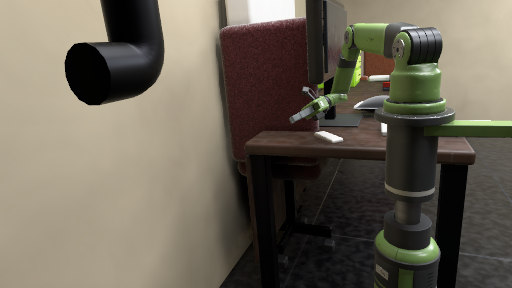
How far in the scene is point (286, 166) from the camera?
1.519 meters

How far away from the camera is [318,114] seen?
1.177 meters

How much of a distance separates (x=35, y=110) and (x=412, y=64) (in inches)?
33.53

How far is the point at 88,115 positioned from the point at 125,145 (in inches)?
6.15

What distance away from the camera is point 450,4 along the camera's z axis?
381.9 centimetres

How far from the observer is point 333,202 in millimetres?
2335

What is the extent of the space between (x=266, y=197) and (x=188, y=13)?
80.8 centimetres

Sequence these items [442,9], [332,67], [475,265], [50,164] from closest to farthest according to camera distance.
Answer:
[50,164] < [332,67] < [475,265] < [442,9]

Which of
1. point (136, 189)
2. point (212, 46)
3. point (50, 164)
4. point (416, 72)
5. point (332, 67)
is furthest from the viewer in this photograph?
point (212, 46)

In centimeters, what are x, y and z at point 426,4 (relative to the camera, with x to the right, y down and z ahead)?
(208.1, -170.3, 391.1)

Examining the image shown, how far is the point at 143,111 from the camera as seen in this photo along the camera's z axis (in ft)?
3.464

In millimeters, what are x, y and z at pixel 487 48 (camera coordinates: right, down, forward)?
(2749, -1134, 3805)

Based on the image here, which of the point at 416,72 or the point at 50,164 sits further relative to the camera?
the point at 50,164

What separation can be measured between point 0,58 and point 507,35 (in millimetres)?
4706

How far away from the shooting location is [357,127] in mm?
1388

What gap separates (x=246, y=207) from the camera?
1.840m

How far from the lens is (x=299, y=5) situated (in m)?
2.695

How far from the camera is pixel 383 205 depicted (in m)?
2.232

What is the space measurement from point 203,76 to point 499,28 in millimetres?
3973

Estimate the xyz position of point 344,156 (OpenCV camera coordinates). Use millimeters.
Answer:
(318, 45, 1152)

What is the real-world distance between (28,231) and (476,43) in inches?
182.71

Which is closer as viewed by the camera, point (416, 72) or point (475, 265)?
point (416, 72)
